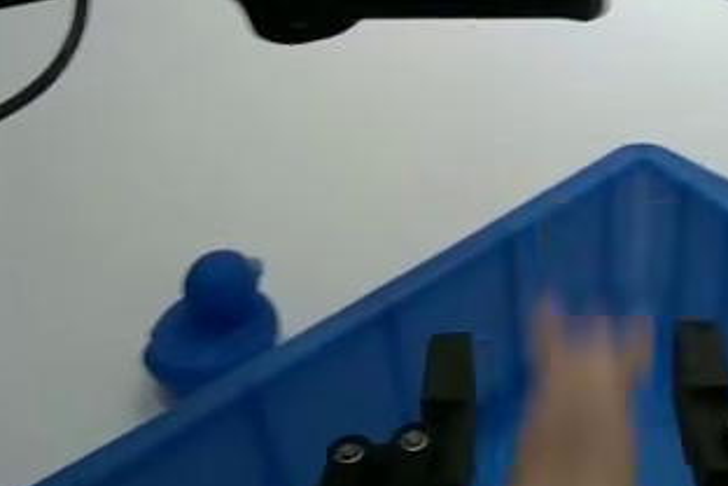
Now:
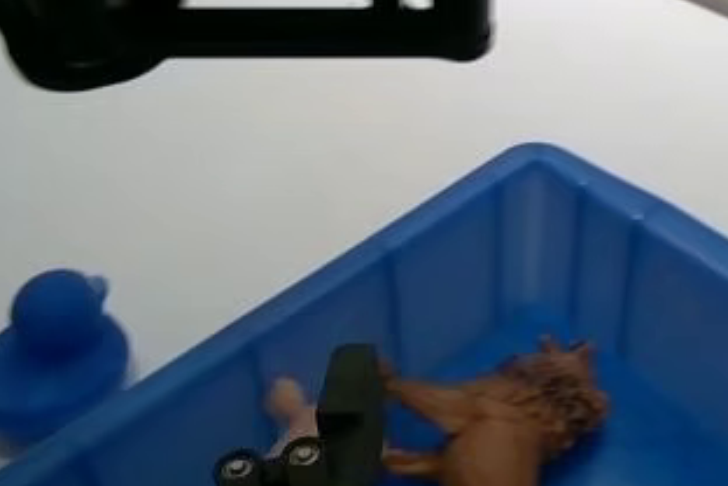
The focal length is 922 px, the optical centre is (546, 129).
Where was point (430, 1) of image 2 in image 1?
out of view
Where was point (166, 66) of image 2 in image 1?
[307, 78]
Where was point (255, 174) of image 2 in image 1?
[386, 174]
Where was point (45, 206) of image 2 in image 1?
[204, 200]
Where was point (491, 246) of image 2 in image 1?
[600, 235]
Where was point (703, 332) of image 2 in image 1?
out of view
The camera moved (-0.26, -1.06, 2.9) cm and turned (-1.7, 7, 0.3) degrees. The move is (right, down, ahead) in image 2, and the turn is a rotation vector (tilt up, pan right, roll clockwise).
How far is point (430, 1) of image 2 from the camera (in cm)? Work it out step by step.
In image 1: out of view, so can't triangulate
Depth ~ 12.0 cm
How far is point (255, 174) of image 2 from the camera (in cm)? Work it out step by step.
In image 1: (386, 174)
Lens distortion: small
Without the rotation = (386, 174) rotated by (1.7, -7, -0.3) degrees = (267, 149)
Parallax in y = 149 - 174 = -25 px
Pixels from centre = 149 - 129 = 20 px
Depth = (focal length * move down - pixels from centre * move ahead) / parallax = (922 * (-1.06) - 20 * 2.9) / (-25) = (-977.32 - 58) / (-25) = -1035.32 / (-25) = 41.4 cm
